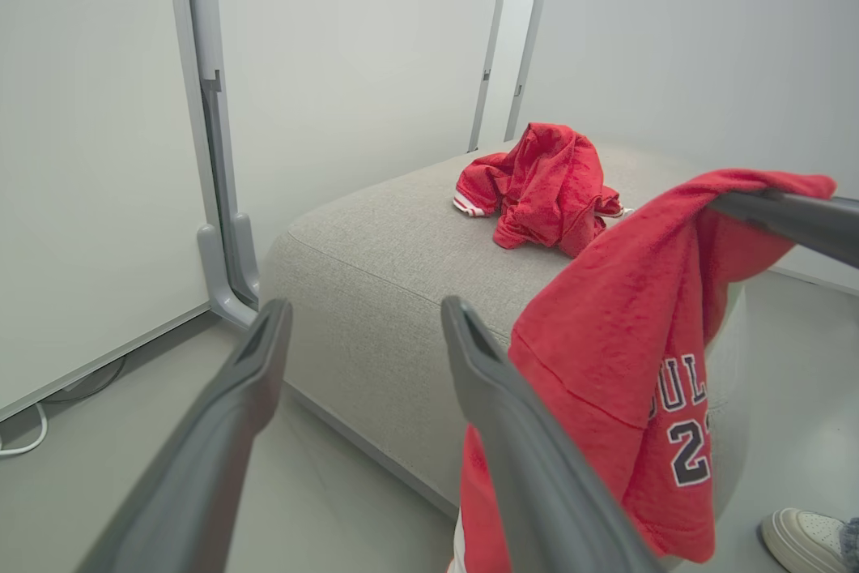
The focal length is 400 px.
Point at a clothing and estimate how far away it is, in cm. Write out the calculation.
Location: (542, 181)
Endpoints: (493, 237), (593, 145)
Apparent size = √((593 - 493)² + (237 - 145)²) = 136 px
Real size ≈ 14.3 cm
Distance from the camera = focal length × real size / apparent size = 400 × 14.3 / 136 = 42.1 cm
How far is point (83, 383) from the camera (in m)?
0.70
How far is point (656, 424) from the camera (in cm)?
18.5
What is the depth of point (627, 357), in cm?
18.3
